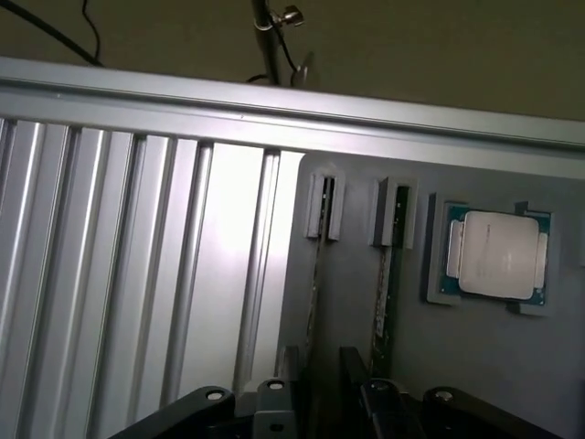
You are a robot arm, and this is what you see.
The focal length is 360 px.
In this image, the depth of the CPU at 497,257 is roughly 7.1 inches.
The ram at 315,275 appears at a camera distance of 7.6 inches.
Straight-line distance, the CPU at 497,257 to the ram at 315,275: 3.7 inches.
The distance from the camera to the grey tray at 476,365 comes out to 7.5 inches.
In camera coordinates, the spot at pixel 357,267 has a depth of 7.8 inches.
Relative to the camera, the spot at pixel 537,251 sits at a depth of 7.1 inches.
